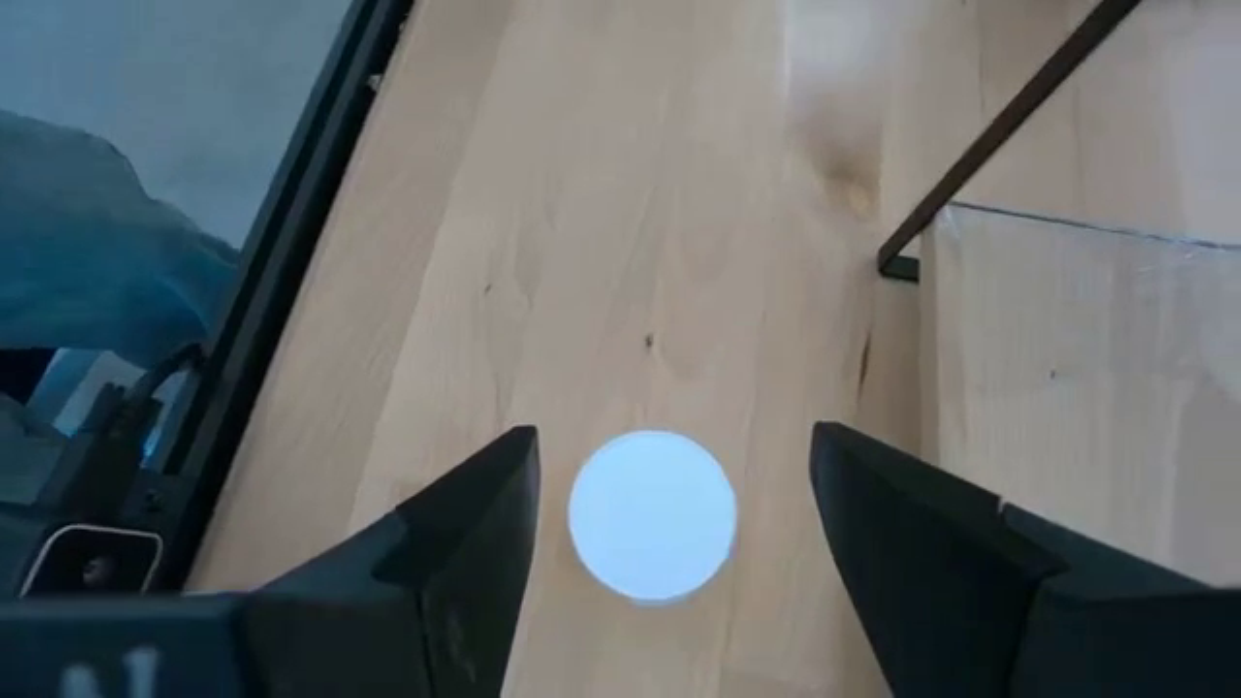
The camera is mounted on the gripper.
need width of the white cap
4.5 cm
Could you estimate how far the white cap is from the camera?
It's roughly 17.3 cm from the lens.
